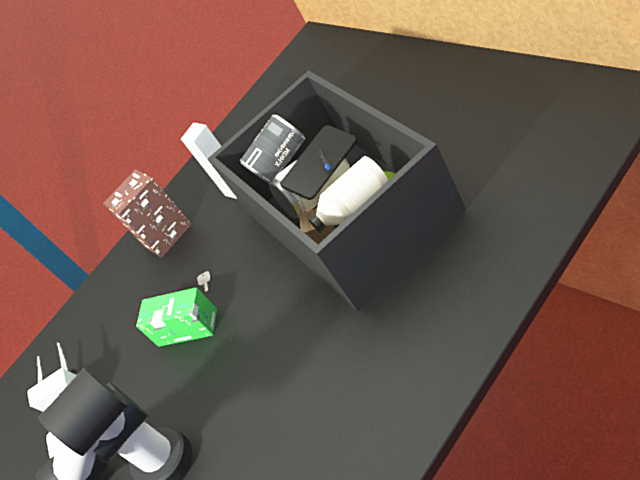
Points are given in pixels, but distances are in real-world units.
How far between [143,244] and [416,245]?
24.47 inches

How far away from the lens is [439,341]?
125.5 centimetres

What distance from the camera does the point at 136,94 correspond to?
3880 millimetres

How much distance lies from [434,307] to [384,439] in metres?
0.23

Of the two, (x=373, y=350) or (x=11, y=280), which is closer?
(x=373, y=350)

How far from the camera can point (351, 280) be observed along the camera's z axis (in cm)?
131.2

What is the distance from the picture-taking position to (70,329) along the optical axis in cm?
164.2

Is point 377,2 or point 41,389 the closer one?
point 41,389

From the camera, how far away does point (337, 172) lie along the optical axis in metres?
1.45

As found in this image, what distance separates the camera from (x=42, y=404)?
142.0 centimetres

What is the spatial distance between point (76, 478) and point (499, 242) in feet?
2.56

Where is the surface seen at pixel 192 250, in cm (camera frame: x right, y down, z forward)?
(-25.9, 2.1, 163.1)

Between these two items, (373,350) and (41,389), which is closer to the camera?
(373,350)

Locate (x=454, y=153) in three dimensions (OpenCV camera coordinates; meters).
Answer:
(0.249, -0.160, 1.487)

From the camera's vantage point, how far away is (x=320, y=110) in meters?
1.59

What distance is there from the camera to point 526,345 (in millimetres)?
2194

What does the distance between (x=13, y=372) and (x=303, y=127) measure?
2.535ft
